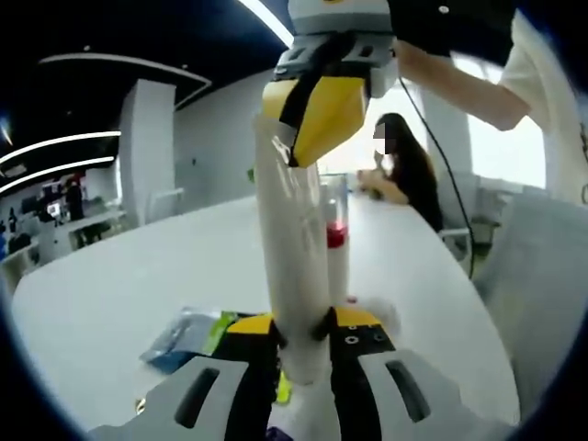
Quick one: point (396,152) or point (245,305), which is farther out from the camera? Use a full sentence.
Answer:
Looking at point (245,305) and point (396,152), the one further back is point (396,152).
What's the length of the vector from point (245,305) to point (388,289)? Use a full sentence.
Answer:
Measured point to point, point (245,305) and point (388,289) are 0.203 metres apart.
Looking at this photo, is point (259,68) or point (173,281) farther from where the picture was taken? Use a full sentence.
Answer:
Checking point (259,68) against point (173,281), the farther from the camera turns out to be point (259,68).
